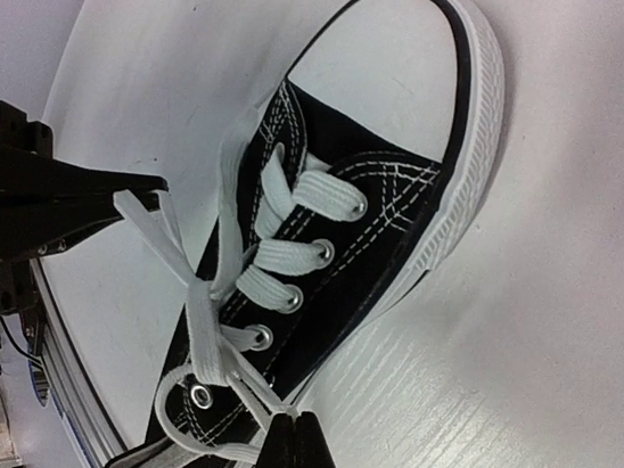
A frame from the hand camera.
1. What's the distance from my viewpoint to the point at [583, 211]?
The depth is 10.5 centimeters.
2. What is the true 3D distance from the point at [418, 185] to the point at [540, 50]?
I'd say 7.4 centimeters.
3. What's the depth of the point at [604, 387] in this frame?
9.6 centimeters, roughly.
4. is the point at [540, 50] behind the point at [272, 1] depth-wise
No
5. The point at [584, 195] is how far from the camera?
The camera is 10.5 centimeters from the point at [584, 195].
